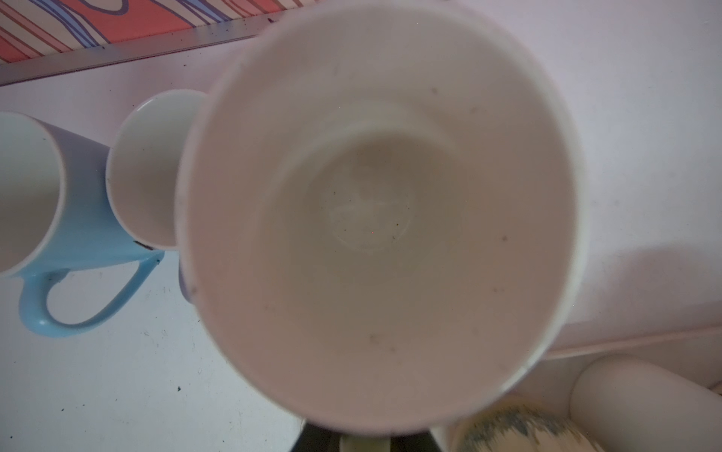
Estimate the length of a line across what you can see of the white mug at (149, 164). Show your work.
Real span ≈ 8.2 cm
Edge pixels: (135, 240), (163, 91)
Span in the image = √((163 - 135)² + (240 - 91)²) = 152 px
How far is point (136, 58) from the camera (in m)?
0.267
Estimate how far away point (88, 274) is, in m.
0.235
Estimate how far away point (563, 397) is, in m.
0.196
